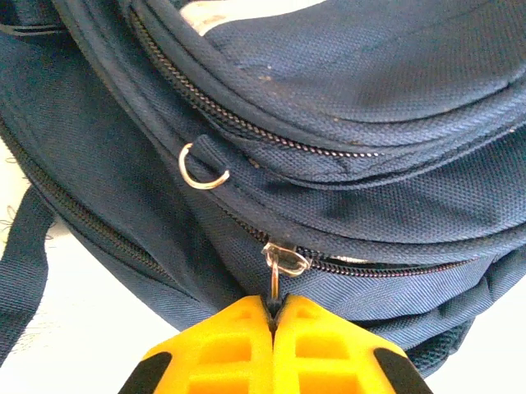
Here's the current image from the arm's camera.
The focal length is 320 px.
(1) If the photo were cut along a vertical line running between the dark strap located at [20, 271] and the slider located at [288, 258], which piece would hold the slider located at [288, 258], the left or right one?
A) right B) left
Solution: A)
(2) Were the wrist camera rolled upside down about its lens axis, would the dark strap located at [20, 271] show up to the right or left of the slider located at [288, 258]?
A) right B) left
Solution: A)
